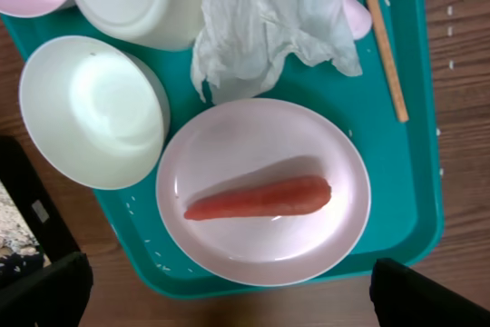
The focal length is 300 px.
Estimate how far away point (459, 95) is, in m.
0.222
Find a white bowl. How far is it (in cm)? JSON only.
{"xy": [95, 104], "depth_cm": 26.7}
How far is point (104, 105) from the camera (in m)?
0.266
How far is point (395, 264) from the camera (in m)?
0.086
